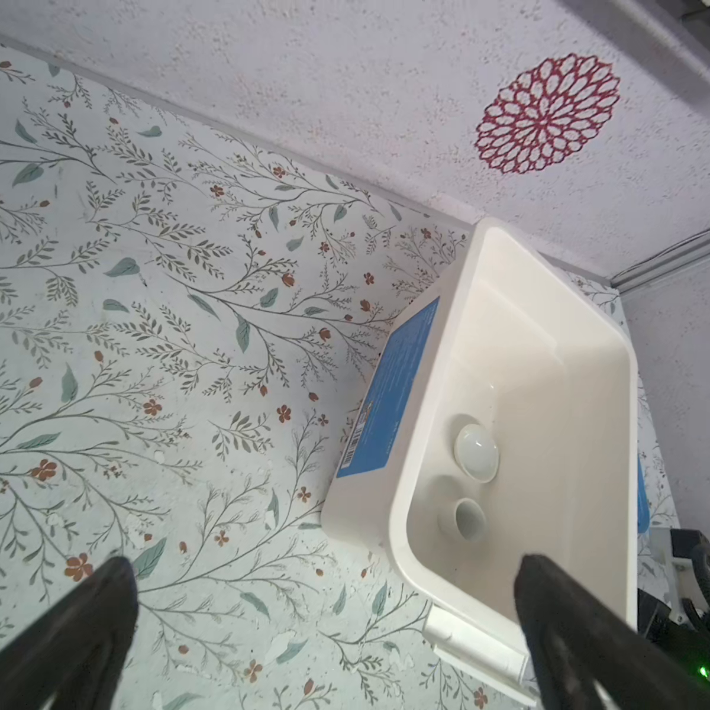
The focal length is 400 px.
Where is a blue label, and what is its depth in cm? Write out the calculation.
Location: (387, 397)
Edges: (360, 472), (417, 312)
Size in the image = √((417 − 360)² + (472 − 312)²) = 170 px
True size ≈ 18.1 cm
Distance from the camera = focal length × true size / size in the image = 400 × 18.1 / 170 = 42.6 cm
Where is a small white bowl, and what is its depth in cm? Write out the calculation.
Location: (474, 449)
Edges: (458, 434), (496, 472)
Size in the image = √((496 − 458)² + (472 − 434)²) = 54 px
True size ≈ 6.4 cm
Distance from the camera = focal length × true size / size in the image = 400 × 6.4 / 54 = 47.4 cm
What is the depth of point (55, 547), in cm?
30.7
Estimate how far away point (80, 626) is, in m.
0.074
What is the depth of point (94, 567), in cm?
31.4
